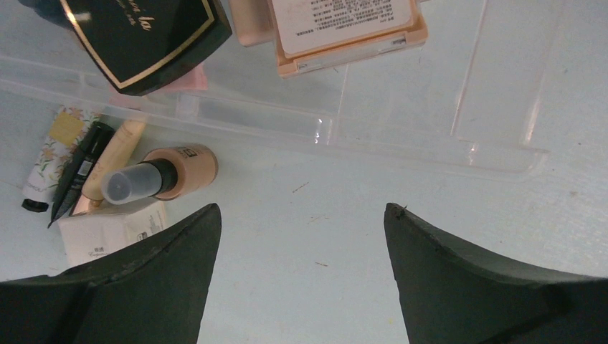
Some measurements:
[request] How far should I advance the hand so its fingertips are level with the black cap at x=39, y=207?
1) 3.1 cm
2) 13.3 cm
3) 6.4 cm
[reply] 3
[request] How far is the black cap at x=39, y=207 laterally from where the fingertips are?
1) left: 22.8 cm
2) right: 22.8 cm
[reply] 1
